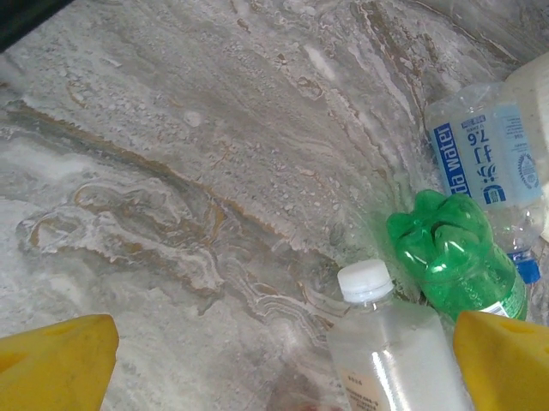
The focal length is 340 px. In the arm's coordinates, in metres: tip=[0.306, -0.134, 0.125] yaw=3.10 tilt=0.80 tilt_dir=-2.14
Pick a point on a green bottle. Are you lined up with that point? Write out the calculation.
Green bottle: pixel (443, 241)
Spot straight below the gripper: (193, 307)
Offset right in the picture ≈ 0.139 m
Offset up in the picture ≈ 0.038 m
Picture right, in the arm's axes = (cos(yaw), sin(yaw)) = (cos(3.10), sin(3.10)) = (-0.999, 0.042)
Picture up, in the arm's axes = (-sin(yaw), cos(yaw)) = (-0.042, -0.999)
Move = offset right × picture right + offset up × picture up = 0.139 × (-0.999, 0.042) + 0.038 × (-0.042, -0.999) = (-0.140, -0.032) m
New position = tip + move = (0.306, -0.134) + (-0.140, -0.032) = (0.166, -0.166) m
Distance to move = √((-0.140)² + (-0.032)²) = 0.144 m
Lined up (within 0.02 m)? 0.144 ≥ 0.02, so no
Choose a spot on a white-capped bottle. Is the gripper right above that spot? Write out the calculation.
White-capped bottle: pixel (389, 348)
Spot straight below the gripper: (193, 307)
Offset right in the picture ≈ 0.091 m
Offset up in the picture ≈ -0.020 m
Picture right, in the arm's axes = (cos(yaw), sin(yaw)) = (cos(3.10), sin(3.10)) = (-0.999, 0.042)
Picture up, in the arm's axes = (-sin(yaw), cos(yaw)) = (-0.042, -0.999)
Move = offset right × picture right + offset up × picture up = 0.091 × (-0.999, 0.042) + (-0.020) × (-0.042, -0.999) = (-0.090, 0.024) m
New position = tip + move = (0.306, -0.134) + (-0.090, 0.024) = (0.216, -0.110) m
Distance to move = √((-0.090)² + 0.024²) = 0.093 m
Lined up (within 0.02 m)? 0.093 ≥ 0.02, so no
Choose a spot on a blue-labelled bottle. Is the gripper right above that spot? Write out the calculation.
Blue-labelled bottle: pixel (481, 145)
Spot straight below the gripper: (193, 307)
Offset right in the picture ≈ 0.197 m
Offset up in the picture ≈ 0.113 m
Picture right, in the arm's axes = (cos(yaw), sin(yaw)) = (cos(3.10), sin(3.10)) = (-0.999, 0.042)
Picture up, in the arm's axes = (-sin(yaw), cos(yaw)) = (-0.042, -0.999)
Move = offset right × picture right + offset up × picture up = 0.197 × (-0.999, 0.042) + 0.113 × (-0.042, -0.999) = (-0.202, -0.105) m
New position = tip + move = (0.306, -0.134) + (-0.202, -0.105) = (0.104, -0.239) m
Distance to move = √((-0.202)² + (-0.105)²) = 0.228 m
Lined up (within 0.02 m)? 0.228 ≥ 0.02, so no
